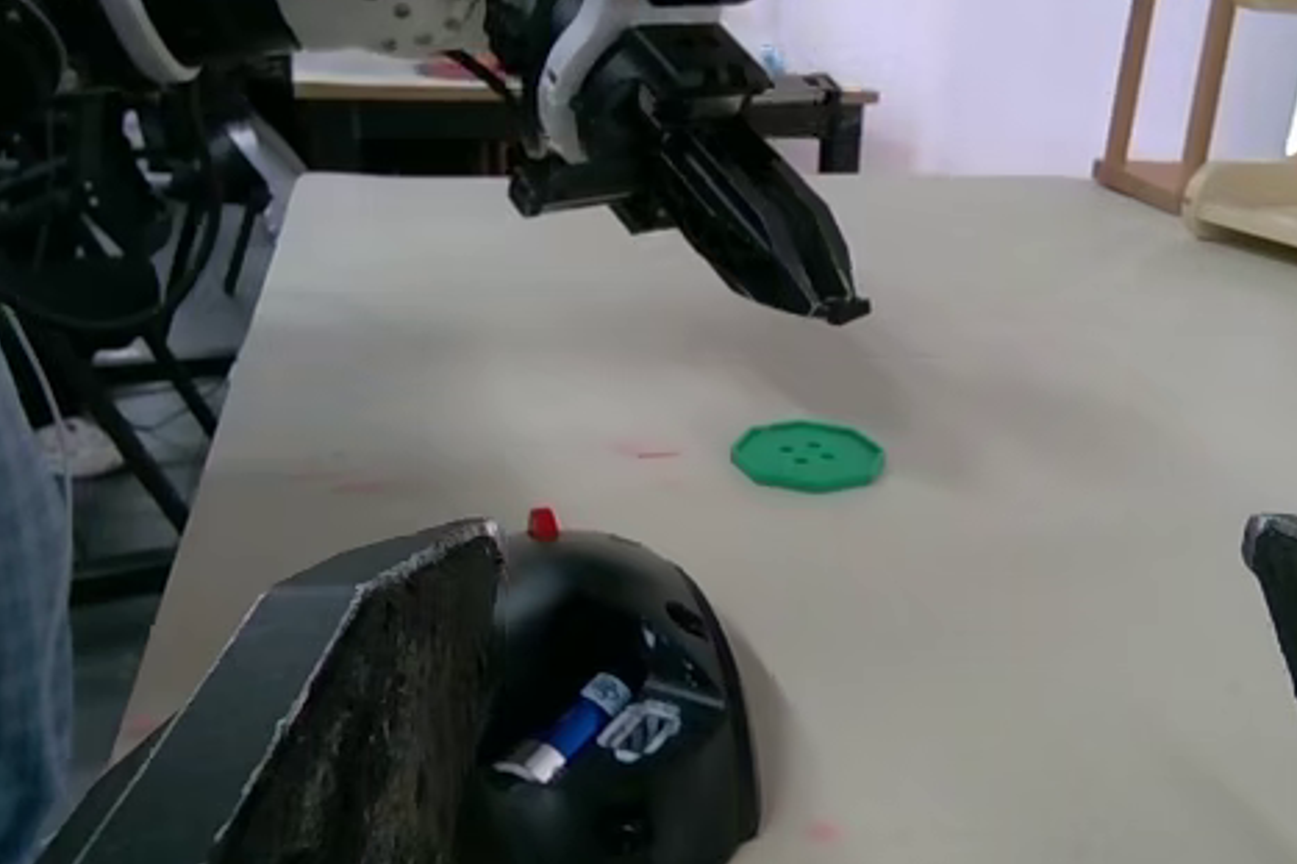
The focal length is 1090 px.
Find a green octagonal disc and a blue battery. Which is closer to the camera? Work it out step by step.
Green octagonal disc: at (806, 457), depth ≈ 33.8 cm
Blue battery: at (540, 757), depth ≈ 18.1 cm
Comparison: 18.1 < 33.8
Closer: blue battery
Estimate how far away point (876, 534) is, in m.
0.299
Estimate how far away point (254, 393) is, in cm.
36.2
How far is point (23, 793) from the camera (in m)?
0.810
